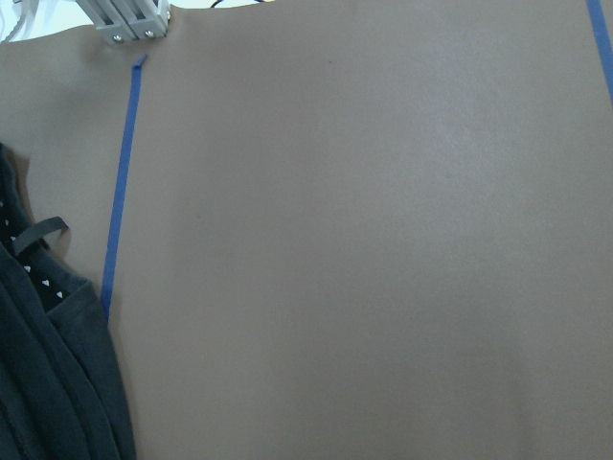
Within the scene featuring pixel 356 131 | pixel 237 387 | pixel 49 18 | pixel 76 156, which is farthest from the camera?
pixel 49 18

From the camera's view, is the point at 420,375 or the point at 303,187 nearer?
the point at 420,375

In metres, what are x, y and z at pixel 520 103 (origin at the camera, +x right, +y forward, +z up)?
(0.164, 0.342, 0.096)

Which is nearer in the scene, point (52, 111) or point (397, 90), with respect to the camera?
point (397, 90)

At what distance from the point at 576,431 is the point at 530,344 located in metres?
0.055

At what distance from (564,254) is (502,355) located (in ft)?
0.267

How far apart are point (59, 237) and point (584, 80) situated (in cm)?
44.3

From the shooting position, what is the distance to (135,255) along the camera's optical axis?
35.9cm

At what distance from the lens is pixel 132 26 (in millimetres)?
412

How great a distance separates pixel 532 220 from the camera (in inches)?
12.24

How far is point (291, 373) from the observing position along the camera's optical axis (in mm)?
306

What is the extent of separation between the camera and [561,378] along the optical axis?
0.276 meters

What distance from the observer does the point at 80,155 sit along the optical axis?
404 mm

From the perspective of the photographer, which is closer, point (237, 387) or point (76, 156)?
point (237, 387)

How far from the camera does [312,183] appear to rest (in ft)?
1.150

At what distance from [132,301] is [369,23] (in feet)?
1.015

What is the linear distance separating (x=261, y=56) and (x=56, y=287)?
0.264 m

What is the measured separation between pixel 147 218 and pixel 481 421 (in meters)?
0.288

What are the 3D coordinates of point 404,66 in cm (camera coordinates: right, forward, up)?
(8.1, 37.2, 13.6)

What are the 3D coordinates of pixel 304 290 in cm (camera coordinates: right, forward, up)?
(-0.3, 32.4, -4.6)

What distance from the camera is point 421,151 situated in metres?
0.343

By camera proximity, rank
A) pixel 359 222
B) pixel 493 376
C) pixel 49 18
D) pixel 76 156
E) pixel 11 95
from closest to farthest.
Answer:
pixel 493 376, pixel 359 222, pixel 76 156, pixel 11 95, pixel 49 18

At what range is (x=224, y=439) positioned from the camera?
30.0cm
